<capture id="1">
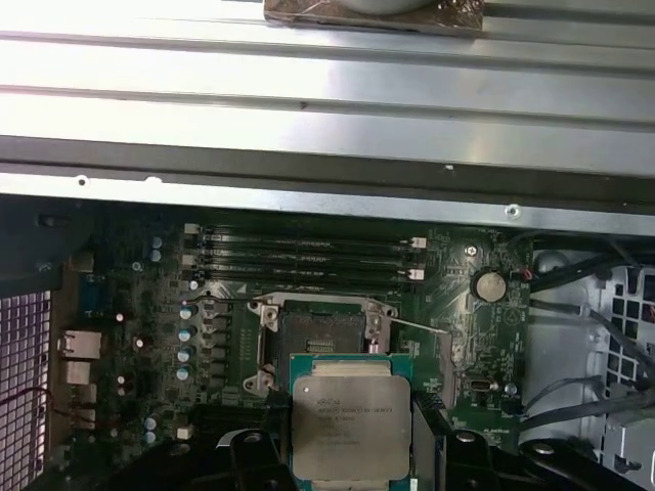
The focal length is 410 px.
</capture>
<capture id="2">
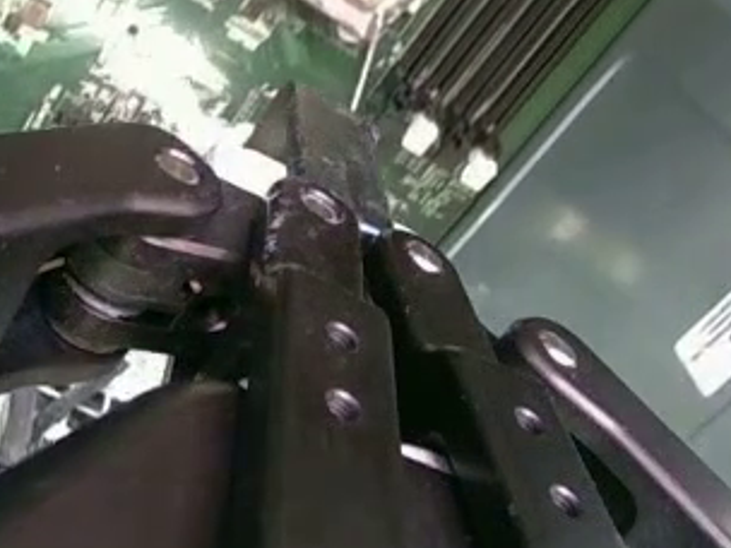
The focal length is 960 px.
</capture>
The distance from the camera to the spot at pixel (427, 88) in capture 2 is 27cm.
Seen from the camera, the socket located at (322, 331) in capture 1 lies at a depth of 28cm.
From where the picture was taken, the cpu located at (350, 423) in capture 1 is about 15cm away.
